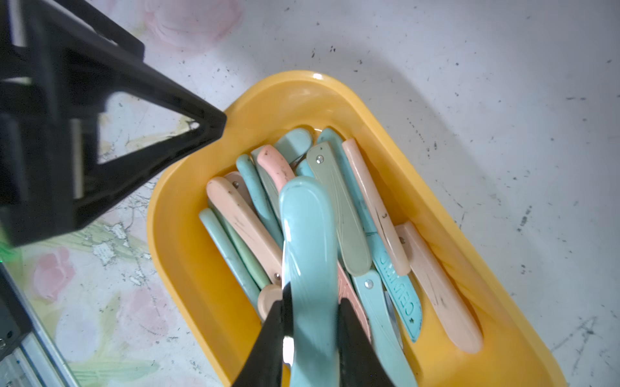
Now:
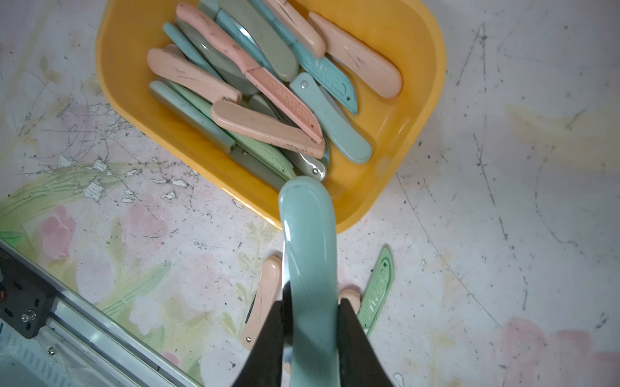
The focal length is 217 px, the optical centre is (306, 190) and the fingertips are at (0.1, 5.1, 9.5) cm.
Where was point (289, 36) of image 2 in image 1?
[370, 223]
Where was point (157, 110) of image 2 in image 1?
[196, 248]
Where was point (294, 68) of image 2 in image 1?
[366, 265]
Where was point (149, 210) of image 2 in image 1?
[155, 304]
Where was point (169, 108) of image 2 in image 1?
[214, 251]
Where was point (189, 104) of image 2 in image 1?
[238, 259]
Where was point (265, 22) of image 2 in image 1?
[351, 203]
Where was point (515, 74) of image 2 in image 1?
out of view
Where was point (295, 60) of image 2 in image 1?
[369, 253]
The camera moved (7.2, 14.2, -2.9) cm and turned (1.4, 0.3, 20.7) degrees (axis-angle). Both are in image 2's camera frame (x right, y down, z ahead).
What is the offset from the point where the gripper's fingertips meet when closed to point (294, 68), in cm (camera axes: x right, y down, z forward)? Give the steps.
Same point in image 1: (366, 265)
Lens distortion: small
Corrected for the turn = (366, 265) rotated by (-1.4, -0.3, -20.7) degrees = (389, 245)
Parallax in y = 245 - 68 = 177 px
Pixels from centre = 245 - 190 = 55 px
Depth = (focal length * move down - pixels from centre * move ahead) / parallax = (217 * 14.2 - 55 * (-2.9)) / 177 = (3081.4 - (-159.5)) / 177 = 3240.9 / 177 = 18.3 cm
Right of the camera ≈ -1.1 cm
Down from the camera ≈ -9.6 cm
Offset = (right, down, depth) - fingertips = (-1.1, -9.6, 18.3) - (0.1, 5.1, 9.5) = (-1.2, -14.7, 8.8) cm
Would the fingertips close on that exact spot? no
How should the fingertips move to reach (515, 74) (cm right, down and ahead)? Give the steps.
Same point in image 1: out of view, so can't triangulate
Depth by eye ≈ 18.2 cm
Right of the camera ≈ 17.6 cm
Down from the camera ≈ -9.1 cm
Offset = (right, down, depth) - fingertips = (17.6, -9.1, 18.2) - (0.1, 5.1, 9.5) = (17.5, -14.2, 8.7) cm
Would the fingertips close on that exact spot? no
